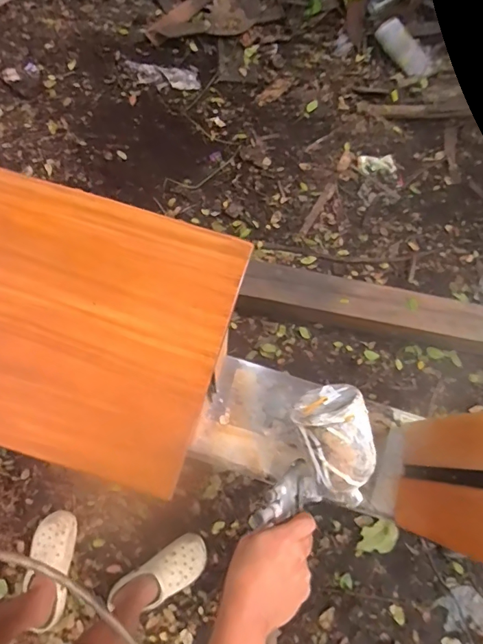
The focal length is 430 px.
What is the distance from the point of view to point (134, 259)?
1.823ft

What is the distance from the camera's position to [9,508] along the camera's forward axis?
44.62 inches

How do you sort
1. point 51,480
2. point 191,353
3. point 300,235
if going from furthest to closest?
1. point 300,235
2. point 51,480
3. point 191,353

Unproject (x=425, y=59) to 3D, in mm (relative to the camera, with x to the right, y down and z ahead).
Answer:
(623, -890, 1454)

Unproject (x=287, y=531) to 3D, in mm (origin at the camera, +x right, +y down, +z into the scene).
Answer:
(49, 222, 456)

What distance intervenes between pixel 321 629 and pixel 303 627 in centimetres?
4.5

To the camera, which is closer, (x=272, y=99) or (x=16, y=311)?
(x=16, y=311)

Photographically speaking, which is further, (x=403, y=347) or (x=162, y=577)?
(x=403, y=347)

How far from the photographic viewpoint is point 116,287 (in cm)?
54.4

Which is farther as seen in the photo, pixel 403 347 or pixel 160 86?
pixel 160 86

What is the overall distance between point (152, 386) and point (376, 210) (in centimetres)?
113.5

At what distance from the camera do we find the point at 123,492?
3.659ft

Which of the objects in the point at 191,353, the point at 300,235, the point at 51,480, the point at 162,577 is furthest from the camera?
the point at 300,235

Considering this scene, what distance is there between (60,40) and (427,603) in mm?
2070

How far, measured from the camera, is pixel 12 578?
1070 mm

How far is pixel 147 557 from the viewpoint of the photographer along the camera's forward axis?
3.599ft

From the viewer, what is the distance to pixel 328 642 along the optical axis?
1.075 metres

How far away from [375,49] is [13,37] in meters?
1.275

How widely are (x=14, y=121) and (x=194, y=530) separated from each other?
1.414 meters

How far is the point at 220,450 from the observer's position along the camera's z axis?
2.713 ft

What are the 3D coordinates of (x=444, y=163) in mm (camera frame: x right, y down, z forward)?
(692, -541, 1459)

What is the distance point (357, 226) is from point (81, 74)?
109.0cm

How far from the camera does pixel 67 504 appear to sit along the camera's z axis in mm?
1128
